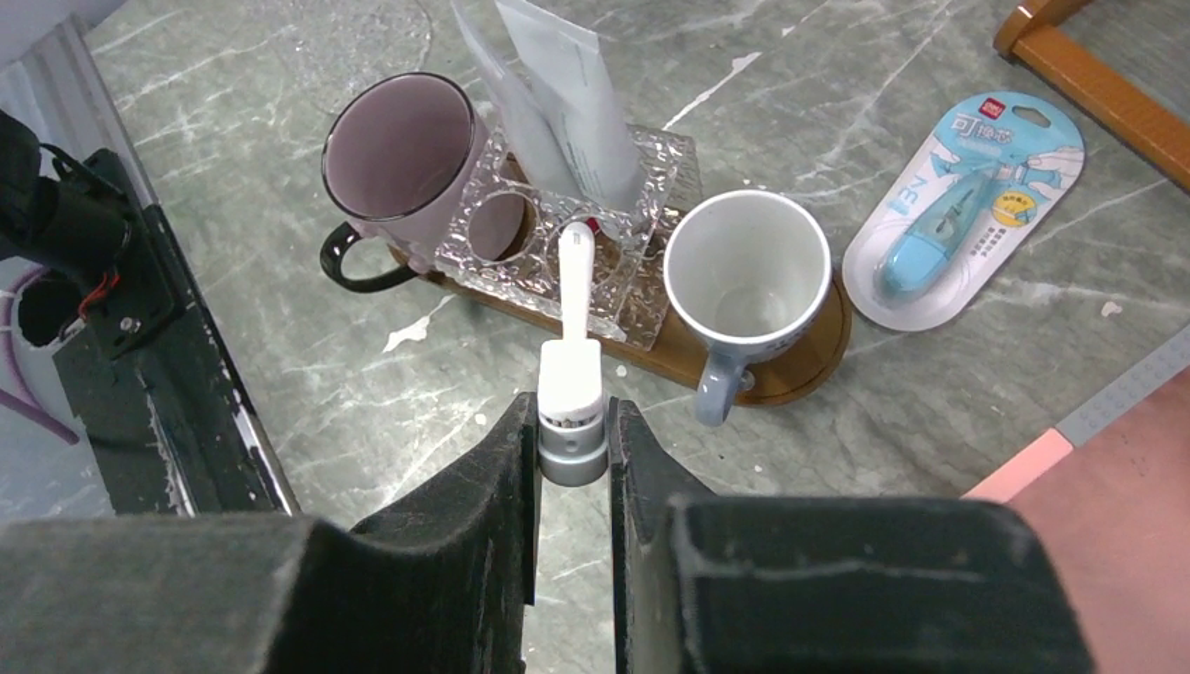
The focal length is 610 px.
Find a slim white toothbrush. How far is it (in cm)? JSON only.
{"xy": [571, 438], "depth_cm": 12.9}
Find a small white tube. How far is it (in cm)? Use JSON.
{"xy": [556, 42], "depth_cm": 21.2}
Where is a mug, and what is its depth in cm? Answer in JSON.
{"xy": [407, 139], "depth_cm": 36.3}
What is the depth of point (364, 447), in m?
0.40
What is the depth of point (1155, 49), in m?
0.35
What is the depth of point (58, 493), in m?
0.45
